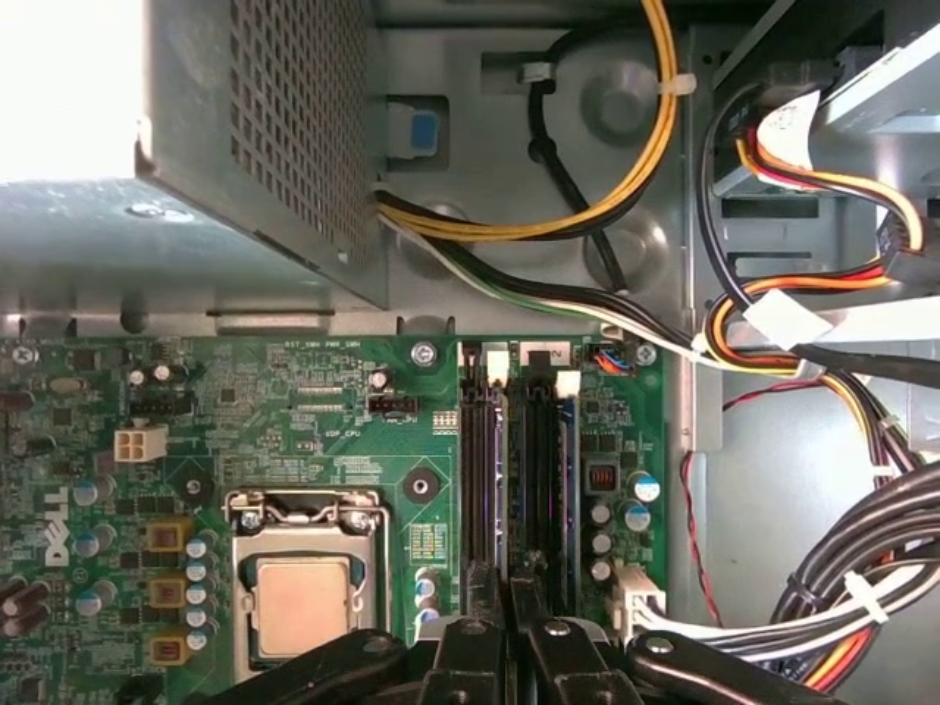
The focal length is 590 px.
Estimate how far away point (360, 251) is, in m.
0.152
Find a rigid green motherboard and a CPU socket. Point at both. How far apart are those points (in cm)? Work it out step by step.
Rigid green motherboard: pixel (294, 397), depth ≈ 19.1 cm
CPU socket: pixel (300, 597), depth ≈ 18.5 cm
Offset in the image plane ≈ 6.4 cm
Depth offset = 19.1 − 18.5 = 0.6 cm
Total distance = √(offset in the image plane² + depth offset²) = √(6.4² + 0.6²) = 6.4 cm
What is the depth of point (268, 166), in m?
0.082
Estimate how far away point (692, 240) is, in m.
0.197
